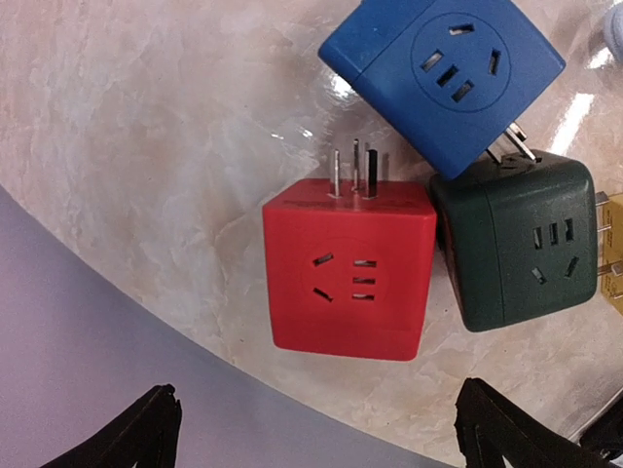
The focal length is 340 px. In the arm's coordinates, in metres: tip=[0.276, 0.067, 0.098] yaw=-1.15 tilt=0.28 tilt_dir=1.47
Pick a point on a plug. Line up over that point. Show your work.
Plug: at (348, 277)
Spot straight below the gripper: (337, 341)
Gap right in the image: about 0.004 m
Gap up in the image: about 0.028 m
Image right, in the arm's axes = (cos(yaw), sin(yaw)) = (cos(-1.15), sin(-1.15)) = (0.408, -0.913)
Image up, in the arm's axes = (-sin(yaw), cos(yaw)) = (0.913, 0.408)
Move = gap right * image right + gap up * image up = 0.004 * (0.408, -0.913) + 0.028 * (0.913, 0.408) = (0.027, 0.008) m
New position = tip + move = (0.276, 0.067) + (0.027, 0.008) = (0.303, 0.075) m
Length of the move = sqrt(0.027^2 + 0.008^2) = 0.028 m
Lined up before the move (within 0.02 m)? 0.028 >= 0.02, so no
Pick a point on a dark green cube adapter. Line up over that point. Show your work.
Dark green cube adapter: at (518, 229)
Spot straight below the gripper: (337, 341)
Gap right in the image: about 0.060 m
Gap up in the image: about 0.046 m
Image right, in the arm's axes = (cos(yaw), sin(yaw)) = (cos(-1.15), sin(-1.15)) = (0.408, -0.913)
Image up, in the arm's axes = (-sin(yaw), cos(yaw)) = (0.913, 0.408)
Move = gap right * image right + gap up * image up = 0.060 * (0.408, -0.913) + 0.046 * (0.913, 0.408) = (0.066, -0.036) m
New position = tip + move = (0.276, 0.067) + (0.066, -0.036) = (0.342, 0.031) m
Length of the move = sqrt(0.066^2 + (-0.036)^2) = 0.075 m
Lined up before the move (within 0.02 m)? 0.075 >= 0.02, so no
